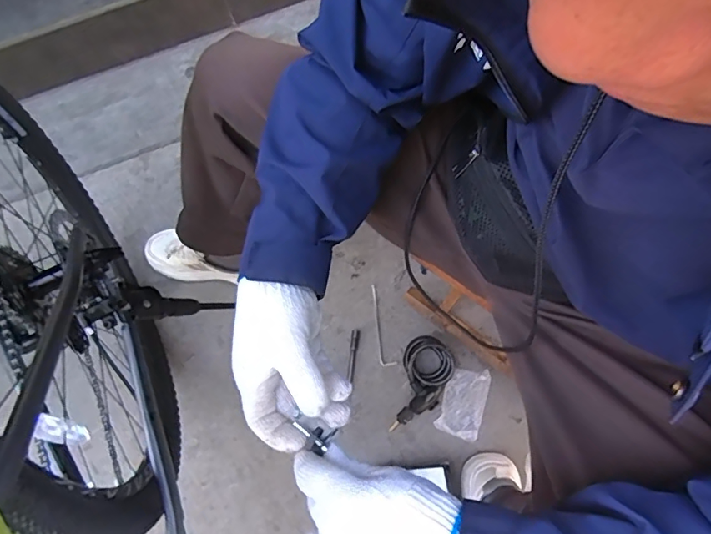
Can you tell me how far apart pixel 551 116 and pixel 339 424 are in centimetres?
29.3

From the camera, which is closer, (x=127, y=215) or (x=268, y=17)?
(x=127, y=215)

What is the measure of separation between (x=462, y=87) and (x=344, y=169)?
122 millimetres

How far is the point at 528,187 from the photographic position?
400 mm

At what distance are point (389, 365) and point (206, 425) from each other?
1.184ft

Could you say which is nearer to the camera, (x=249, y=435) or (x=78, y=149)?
(x=249, y=435)

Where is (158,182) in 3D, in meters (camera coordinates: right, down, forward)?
(-0.430, -0.184, 1.011)

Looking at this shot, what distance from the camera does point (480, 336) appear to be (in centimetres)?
88.6

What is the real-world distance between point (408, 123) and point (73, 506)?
46.8 centimetres

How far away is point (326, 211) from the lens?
1.361ft

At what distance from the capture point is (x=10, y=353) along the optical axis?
0.54 metres

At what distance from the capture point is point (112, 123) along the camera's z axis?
107.1 centimetres

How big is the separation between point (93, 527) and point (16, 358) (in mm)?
230

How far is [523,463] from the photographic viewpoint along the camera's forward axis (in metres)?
0.81

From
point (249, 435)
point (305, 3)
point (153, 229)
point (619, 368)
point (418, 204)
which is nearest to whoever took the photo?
point (619, 368)

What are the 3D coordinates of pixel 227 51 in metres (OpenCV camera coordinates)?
(-0.133, -0.224, 0.481)

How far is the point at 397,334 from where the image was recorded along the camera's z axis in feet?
2.94

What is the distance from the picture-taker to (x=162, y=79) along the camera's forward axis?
3.622ft

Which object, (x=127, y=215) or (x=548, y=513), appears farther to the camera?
(x=127, y=215)

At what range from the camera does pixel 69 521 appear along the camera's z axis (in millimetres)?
406

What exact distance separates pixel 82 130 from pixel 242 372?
37.47 inches

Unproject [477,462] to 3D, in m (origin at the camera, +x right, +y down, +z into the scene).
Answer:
(0.210, 0.336, 0.797)

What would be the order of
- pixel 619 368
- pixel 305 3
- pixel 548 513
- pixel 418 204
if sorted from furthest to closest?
pixel 305 3 → pixel 418 204 → pixel 619 368 → pixel 548 513
